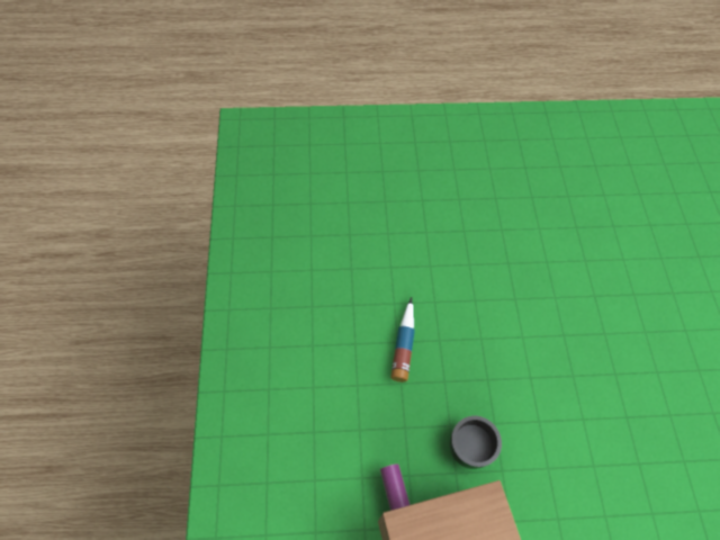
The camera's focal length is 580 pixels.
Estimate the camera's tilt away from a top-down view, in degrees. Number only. 28
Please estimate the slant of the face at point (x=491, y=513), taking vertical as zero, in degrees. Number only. 90
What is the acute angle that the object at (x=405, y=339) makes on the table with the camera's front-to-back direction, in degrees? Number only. 7
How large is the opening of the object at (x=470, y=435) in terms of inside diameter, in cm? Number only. 3.7
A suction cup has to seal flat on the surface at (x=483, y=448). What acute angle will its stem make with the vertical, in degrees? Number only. 0
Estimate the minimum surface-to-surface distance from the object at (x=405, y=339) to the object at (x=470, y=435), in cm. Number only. 6.0
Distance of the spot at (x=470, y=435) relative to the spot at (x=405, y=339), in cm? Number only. 10.6
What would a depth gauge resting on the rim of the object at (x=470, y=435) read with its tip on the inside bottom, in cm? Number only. 1.8
